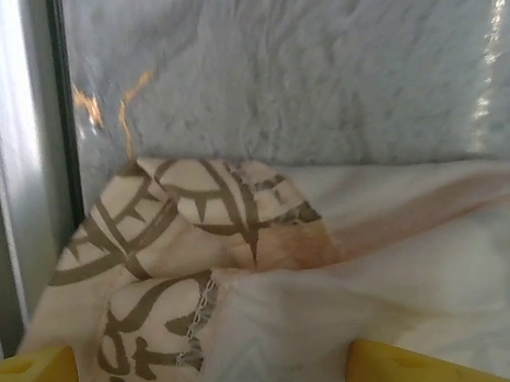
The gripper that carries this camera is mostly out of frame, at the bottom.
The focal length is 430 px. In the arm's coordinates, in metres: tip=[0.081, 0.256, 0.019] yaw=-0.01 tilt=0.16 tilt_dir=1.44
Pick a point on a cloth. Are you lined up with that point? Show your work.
Cloth: at (215, 287)
Spot straight below the gripper: (213, 364)
Gap right in the picture ≈ 0.001 m
Gap up in the picture ≈ 0.021 m
Picture right, in the arm's axes = (cos(yaw), sin(yaw)) = (cos(-0.01), sin(-0.01)) = (1.000, -0.010)
Picture up, in the arm's axes = (-sin(yaw), cos(yaw)) = (0.010, 1.000)
Move = gap right × picture right + gap up × picture up = 0.001 × (1.000, -0.010) + 0.021 × (0.010, 1.000) = (0.001, 0.021) m
Goal = tip + move = (0.081, 0.256) + (0.001, 0.021) = (0.082, 0.277) m
Distance to move = √(0.001² + 0.021²) = 0.021 m
Lined up (within 0.02 m)? 0.021 ≥ 0.02, so no
